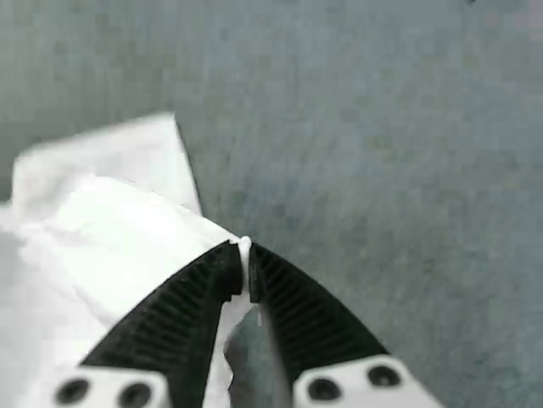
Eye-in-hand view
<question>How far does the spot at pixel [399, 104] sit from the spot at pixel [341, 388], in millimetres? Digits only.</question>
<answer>296</answer>
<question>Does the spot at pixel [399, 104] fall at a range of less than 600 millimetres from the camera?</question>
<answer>Yes.</answer>
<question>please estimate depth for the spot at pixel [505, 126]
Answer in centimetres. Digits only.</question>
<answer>34.2</answer>
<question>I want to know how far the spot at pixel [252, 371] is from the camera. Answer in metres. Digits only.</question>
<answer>0.262</answer>
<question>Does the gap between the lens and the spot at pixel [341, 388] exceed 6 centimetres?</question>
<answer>Yes.</answer>
